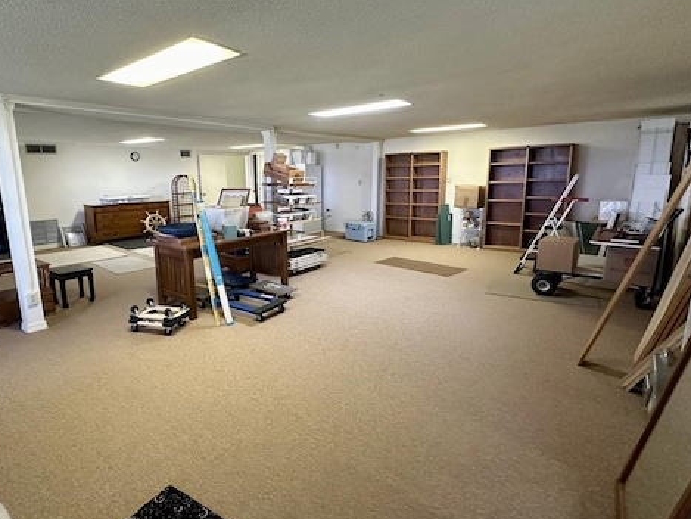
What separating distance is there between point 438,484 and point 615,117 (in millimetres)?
6672

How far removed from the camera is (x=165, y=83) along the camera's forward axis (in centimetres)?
292

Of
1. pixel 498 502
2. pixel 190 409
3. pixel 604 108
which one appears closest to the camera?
pixel 498 502

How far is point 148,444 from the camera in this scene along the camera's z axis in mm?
2105

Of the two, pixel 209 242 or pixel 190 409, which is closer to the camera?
pixel 190 409

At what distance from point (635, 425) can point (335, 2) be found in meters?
3.00

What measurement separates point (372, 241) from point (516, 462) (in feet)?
22.2

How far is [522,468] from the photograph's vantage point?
217 cm

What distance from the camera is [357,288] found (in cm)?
521

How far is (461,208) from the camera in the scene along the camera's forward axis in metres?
8.02

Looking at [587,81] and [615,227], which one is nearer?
[587,81]

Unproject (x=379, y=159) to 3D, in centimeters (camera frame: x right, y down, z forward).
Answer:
(72, -239, 889)

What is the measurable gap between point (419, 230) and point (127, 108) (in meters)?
6.70

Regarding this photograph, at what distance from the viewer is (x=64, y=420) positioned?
87.9 inches

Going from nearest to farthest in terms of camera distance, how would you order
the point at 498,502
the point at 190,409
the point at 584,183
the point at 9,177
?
1. the point at 498,502
2. the point at 190,409
3. the point at 9,177
4. the point at 584,183

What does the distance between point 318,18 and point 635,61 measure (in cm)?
261

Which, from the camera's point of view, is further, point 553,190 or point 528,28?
point 553,190

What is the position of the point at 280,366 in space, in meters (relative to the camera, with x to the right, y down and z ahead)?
(-0.57, 0.88, 3.06)

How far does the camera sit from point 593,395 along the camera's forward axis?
289 cm

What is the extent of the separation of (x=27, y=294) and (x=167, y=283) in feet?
4.60

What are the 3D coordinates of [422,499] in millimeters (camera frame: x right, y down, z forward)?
(350, 1163, 1922)

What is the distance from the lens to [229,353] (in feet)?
10.6

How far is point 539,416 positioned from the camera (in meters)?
2.62
